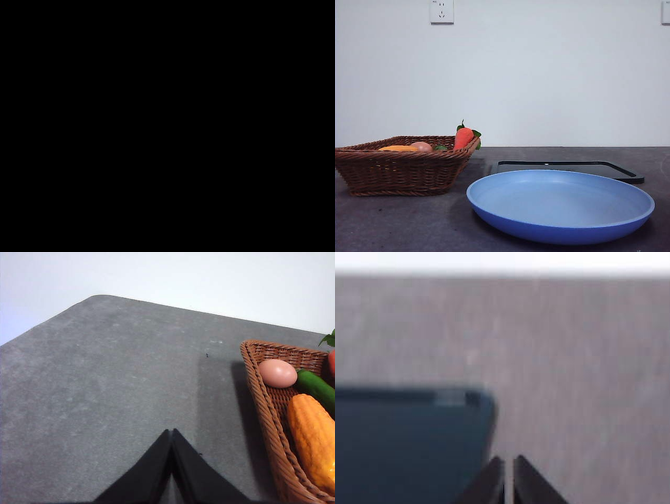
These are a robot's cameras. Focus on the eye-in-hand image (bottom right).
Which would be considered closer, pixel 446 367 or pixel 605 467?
pixel 605 467

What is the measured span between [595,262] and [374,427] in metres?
0.456

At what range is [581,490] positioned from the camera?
32.9 cm

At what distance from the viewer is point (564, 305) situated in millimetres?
626

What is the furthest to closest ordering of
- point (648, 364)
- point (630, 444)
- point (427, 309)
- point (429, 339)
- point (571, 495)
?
1. point (427, 309)
2. point (429, 339)
3. point (648, 364)
4. point (630, 444)
5. point (571, 495)

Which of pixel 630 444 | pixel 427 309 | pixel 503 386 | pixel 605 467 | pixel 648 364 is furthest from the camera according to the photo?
pixel 427 309

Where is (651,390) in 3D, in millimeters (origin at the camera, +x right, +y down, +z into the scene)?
(135, 11, 438)

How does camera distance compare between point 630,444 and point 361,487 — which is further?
point 630,444

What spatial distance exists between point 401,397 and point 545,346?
0.171 metres

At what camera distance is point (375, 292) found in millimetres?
686

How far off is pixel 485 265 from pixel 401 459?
1.474 ft

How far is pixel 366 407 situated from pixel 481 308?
252 millimetres

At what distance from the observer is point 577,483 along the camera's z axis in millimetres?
334

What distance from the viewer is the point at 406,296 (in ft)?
2.196

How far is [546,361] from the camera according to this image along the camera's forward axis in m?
0.492

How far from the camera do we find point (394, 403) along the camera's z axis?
424 mm

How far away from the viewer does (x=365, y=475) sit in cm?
34.4

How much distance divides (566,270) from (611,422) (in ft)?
1.258

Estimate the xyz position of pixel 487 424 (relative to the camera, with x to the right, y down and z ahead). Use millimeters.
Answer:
(-12, 37, 391)

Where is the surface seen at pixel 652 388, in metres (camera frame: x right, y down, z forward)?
(0.136, 0.010, 0.440)

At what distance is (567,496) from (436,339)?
0.915ft

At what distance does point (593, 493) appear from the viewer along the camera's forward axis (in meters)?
0.326
